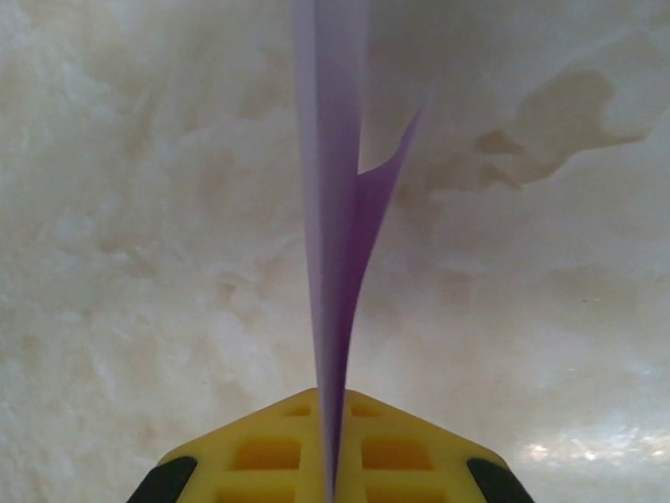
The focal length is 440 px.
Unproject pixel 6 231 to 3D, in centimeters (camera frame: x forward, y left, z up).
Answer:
(30.6, 23.7, 1.4)

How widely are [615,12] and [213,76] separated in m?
0.153

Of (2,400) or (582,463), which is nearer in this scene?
(582,463)

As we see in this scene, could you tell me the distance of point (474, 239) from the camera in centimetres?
14.9

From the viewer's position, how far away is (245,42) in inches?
7.32

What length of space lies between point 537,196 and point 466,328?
51mm

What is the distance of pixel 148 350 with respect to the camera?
0.793 feet

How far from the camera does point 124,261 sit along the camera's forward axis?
24.3 centimetres

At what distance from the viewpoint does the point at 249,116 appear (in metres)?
0.189

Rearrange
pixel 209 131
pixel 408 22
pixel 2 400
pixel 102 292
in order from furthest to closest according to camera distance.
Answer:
pixel 2 400, pixel 102 292, pixel 209 131, pixel 408 22

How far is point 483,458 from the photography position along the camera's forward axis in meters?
0.064

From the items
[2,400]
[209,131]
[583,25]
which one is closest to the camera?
[583,25]

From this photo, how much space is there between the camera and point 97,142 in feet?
0.797

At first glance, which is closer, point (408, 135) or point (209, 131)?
point (408, 135)

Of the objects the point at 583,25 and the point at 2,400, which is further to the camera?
the point at 2,400

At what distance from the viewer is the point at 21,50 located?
0.889 ft

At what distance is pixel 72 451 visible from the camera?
29.5cm

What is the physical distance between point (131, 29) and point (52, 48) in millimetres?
73

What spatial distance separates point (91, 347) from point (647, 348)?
28.5 cm

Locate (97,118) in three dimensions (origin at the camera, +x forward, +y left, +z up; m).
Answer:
(0.240, 0.133, 0.074)

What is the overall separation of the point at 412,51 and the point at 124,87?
15.9 centimetres

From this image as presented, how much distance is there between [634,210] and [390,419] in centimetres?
10.1

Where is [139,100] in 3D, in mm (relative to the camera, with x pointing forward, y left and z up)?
(222, 101, 78)
